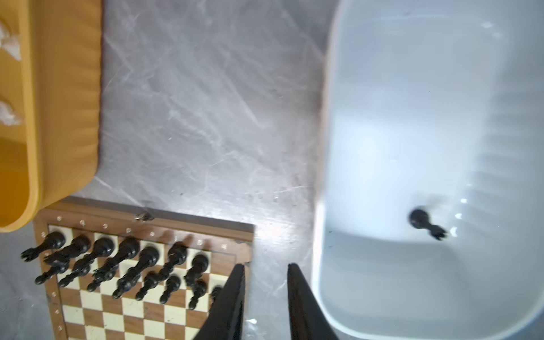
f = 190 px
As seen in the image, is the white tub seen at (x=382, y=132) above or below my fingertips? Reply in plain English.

In the image, the white tub seen at (x=382, y=132) is above the fingertips.

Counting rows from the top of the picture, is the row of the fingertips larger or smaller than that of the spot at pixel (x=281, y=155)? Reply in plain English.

The row number is larger for the fingertips.

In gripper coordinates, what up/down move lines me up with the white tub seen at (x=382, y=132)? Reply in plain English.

Shift 1.4in up.

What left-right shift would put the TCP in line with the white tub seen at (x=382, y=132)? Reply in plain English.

4.3in right, more or less.

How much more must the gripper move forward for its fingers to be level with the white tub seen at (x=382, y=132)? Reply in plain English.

It's 4.1in.

